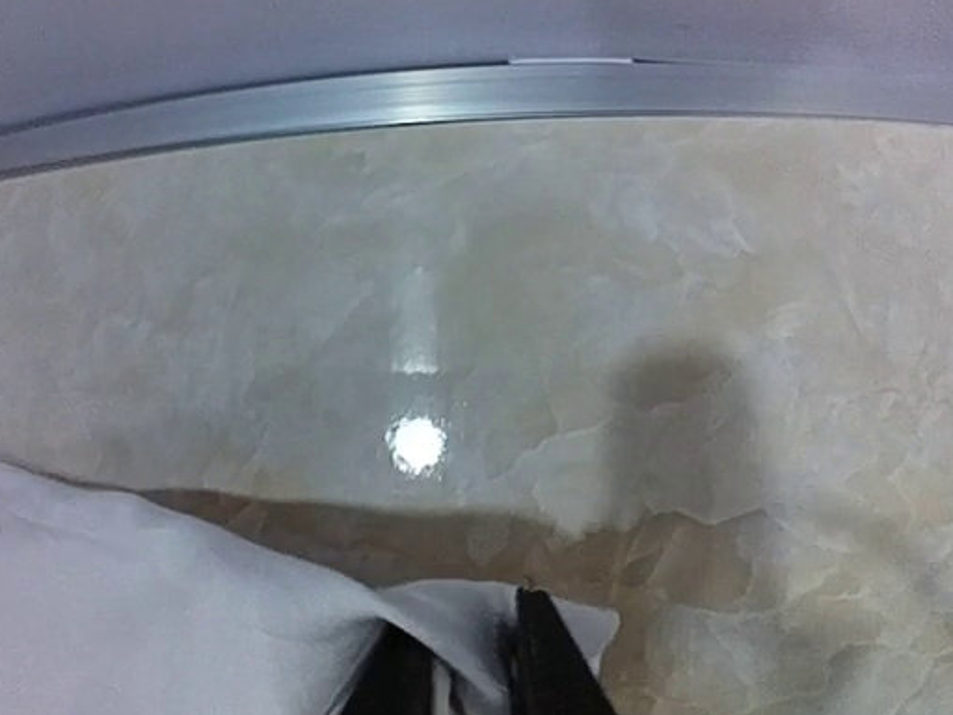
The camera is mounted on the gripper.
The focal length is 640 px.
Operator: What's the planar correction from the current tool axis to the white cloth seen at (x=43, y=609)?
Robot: Left by 14.4 centimetres, down by 7.9 centimetres.
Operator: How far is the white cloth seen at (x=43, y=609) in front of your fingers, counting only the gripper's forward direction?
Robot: 4.2 centimetres.
